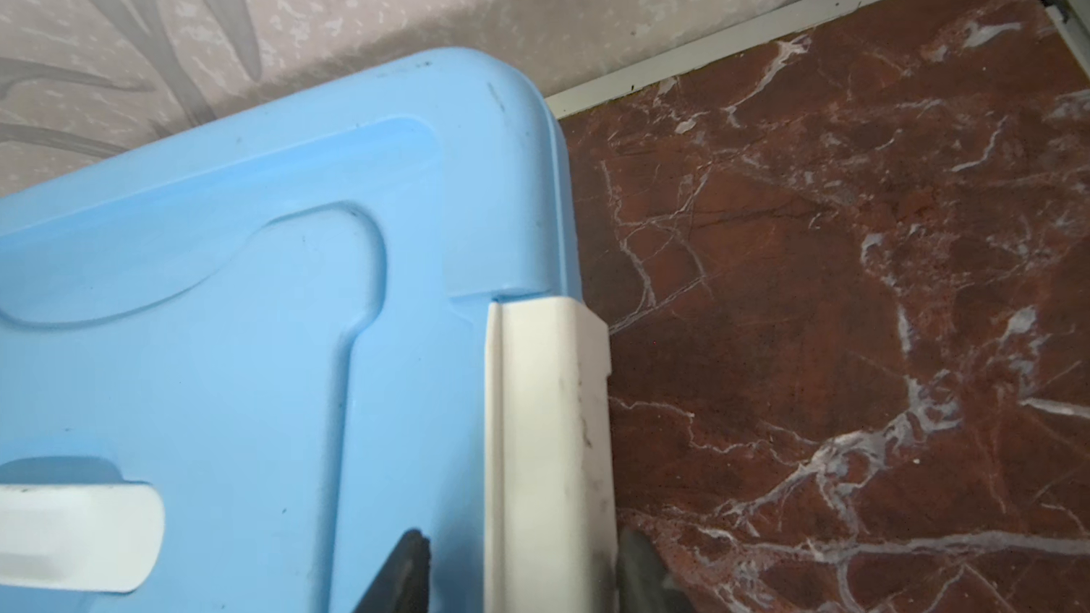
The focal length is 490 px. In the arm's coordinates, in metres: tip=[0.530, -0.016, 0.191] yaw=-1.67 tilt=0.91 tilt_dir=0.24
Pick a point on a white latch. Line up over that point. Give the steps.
White latch: pixel (546, 436)
Going straight down, the gripper lands at: (510, 552)
Error right in the picture ≈ 0.009 m
Error up in the picture ≈ 0.019 m
Picture right, in the arm's axes = (cos(yaw), sin(yaw)) = (cos(-1.67), sin(-1.67)) = (-0.099, -0.995)
Picture up, in the arm's axes = (-sin(yaw), cos(yaw)) = (0.995, -0.099)
Move = error right × picture right + error up × picture up = 0.009 × (-0.099, -0.995) + 0.019 × (0.995, -0.099) = (0.018, -0.011) m
Goal = tip + move = (0.530, -0.016) + (0.018, -0.011) = (0.548, -0.027) m
Length of the move = √(0.018² + (-0.011)²) = 0.021 m
Already lined up (within 0.02 m)? 0.021 ≥ 0.02, so no
